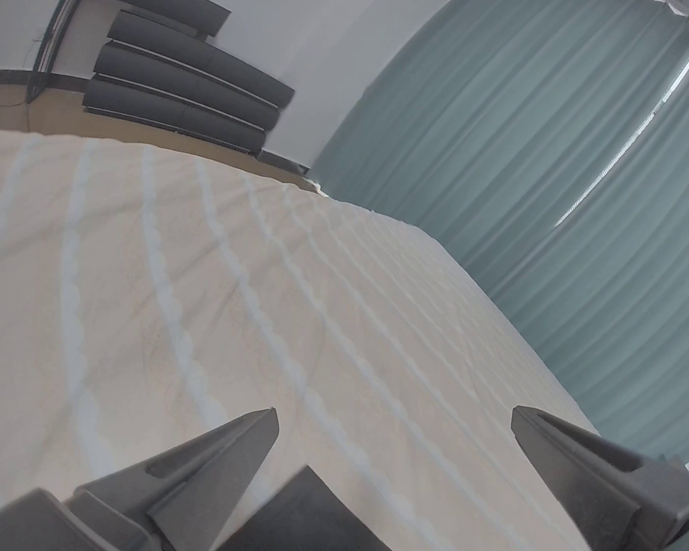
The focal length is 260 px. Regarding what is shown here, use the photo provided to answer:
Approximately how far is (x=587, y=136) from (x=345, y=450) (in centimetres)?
164.9

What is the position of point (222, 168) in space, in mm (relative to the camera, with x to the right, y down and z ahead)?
(-192, -164, 372)

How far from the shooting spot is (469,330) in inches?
21.08

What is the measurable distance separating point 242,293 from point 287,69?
5.972 ft

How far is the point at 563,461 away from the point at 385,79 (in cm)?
217.8

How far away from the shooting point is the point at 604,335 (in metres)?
0.823

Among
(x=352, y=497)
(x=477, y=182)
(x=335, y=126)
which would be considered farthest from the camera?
(x=335, y=126)

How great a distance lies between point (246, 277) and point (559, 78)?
181.1cm

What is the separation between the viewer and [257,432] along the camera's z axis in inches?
3.28

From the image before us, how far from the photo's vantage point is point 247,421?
0.267ft

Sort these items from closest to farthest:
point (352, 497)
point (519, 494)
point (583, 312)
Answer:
point (352, 497) < point (519, 494) < point (583, 312)

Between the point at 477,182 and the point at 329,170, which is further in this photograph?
the point at 329,170

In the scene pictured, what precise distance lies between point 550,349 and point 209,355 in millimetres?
1426

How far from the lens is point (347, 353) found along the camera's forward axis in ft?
0.871

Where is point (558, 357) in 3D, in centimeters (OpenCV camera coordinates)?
(106.0, 41.2, 96.6)

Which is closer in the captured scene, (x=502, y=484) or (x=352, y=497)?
(x=352, y=497)

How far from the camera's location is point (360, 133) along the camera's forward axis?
1.771m

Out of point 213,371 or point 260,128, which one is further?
point 260,128

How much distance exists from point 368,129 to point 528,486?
2.028 meters

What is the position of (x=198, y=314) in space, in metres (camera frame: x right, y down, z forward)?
(-0.119, 0.030, 0.196)

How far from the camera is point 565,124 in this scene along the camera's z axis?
0.926 m

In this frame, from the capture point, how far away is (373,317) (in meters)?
0.344

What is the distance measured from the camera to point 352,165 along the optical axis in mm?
1816
